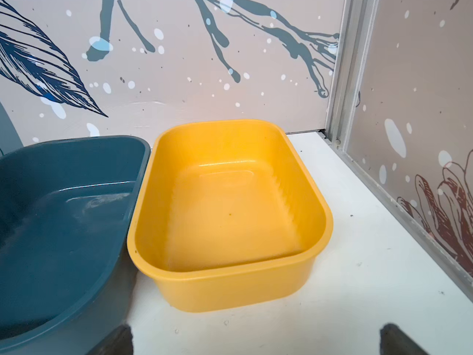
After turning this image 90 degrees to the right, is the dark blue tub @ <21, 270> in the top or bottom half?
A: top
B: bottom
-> A
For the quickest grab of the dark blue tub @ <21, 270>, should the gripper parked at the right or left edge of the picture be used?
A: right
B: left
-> B
